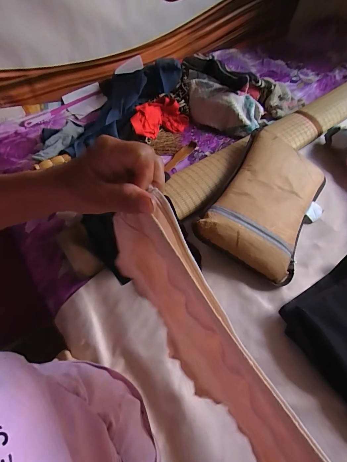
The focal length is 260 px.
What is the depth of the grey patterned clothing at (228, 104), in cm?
93.5
